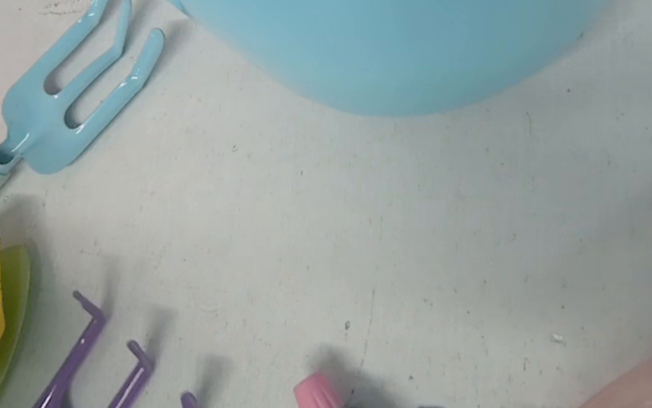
**Question:** Along the viewing direction, how far away is pixel (468, 207) (m)? Format: JSON
**Answer:** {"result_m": 0.225}

**Question:** Pixel (514, 244) and pixel (582, 384): distance (m)? Format: JSON
**Answer:** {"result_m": 0.045}

**Question:** From this vantage point, how far off is pixel (620, 200) (m)? Format: JSON
**Answer:** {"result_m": 0.213}

